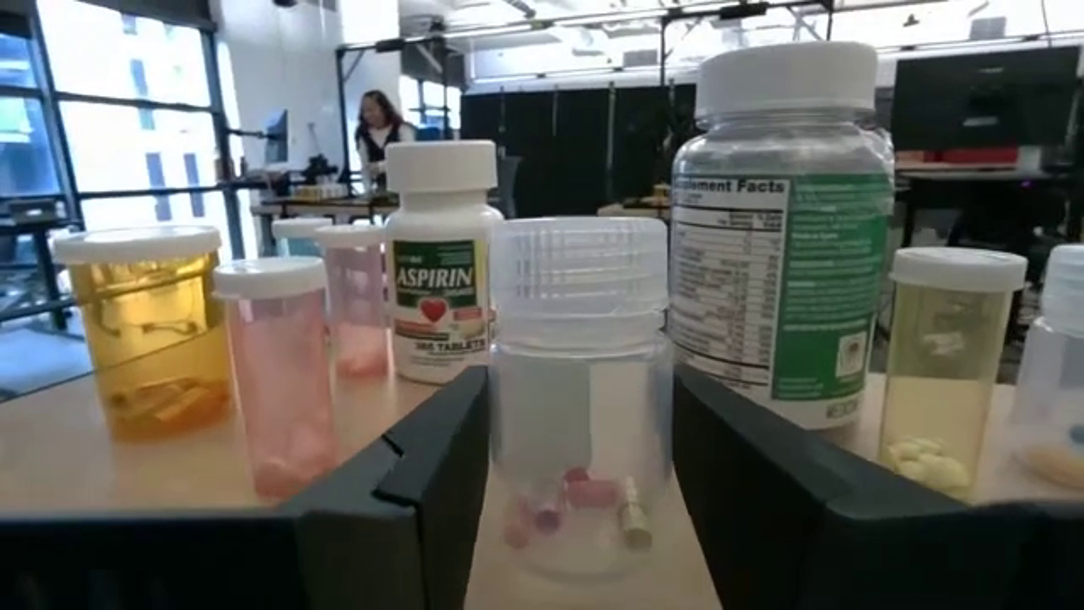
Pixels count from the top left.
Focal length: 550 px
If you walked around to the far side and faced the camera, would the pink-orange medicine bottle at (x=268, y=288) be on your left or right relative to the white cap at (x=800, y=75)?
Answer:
Right.
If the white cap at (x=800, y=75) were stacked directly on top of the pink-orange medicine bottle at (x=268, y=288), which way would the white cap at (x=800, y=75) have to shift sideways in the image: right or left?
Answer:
Left.
